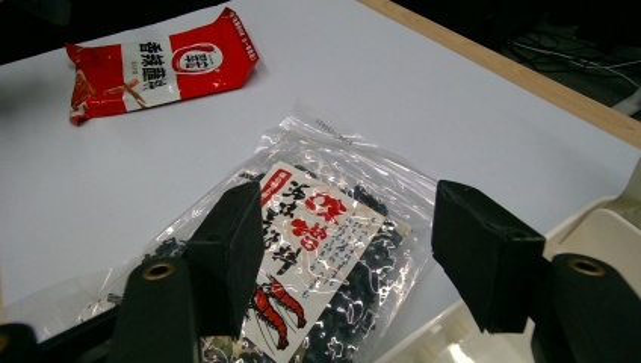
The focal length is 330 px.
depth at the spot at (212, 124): 34.3cm
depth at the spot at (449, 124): 33.4cm
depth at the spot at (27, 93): 38.6cm
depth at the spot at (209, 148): 32.0cm
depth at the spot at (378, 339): 19.9cm
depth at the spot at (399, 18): 51.0cm
